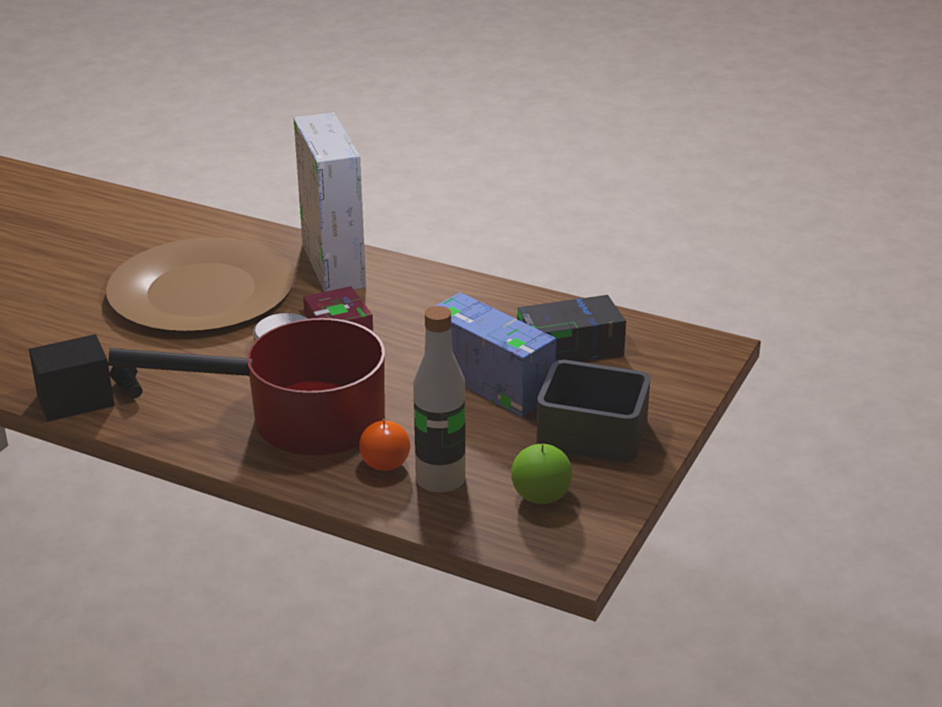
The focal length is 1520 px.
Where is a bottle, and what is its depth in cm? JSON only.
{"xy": [439, 408], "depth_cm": 174.4}
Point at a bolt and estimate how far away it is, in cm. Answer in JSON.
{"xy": [127, 380], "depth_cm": 196.9}
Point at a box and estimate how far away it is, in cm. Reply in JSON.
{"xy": [579, 327], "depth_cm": 201.7}
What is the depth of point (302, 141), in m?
2.17
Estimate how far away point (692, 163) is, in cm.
407.7
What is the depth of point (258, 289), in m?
2.20
